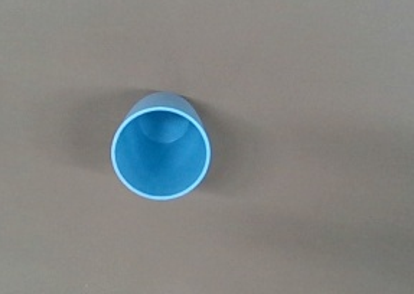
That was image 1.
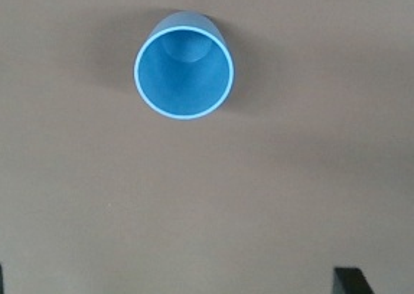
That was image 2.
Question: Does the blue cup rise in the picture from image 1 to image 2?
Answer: Yes

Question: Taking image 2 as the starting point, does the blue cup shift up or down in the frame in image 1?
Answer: Down

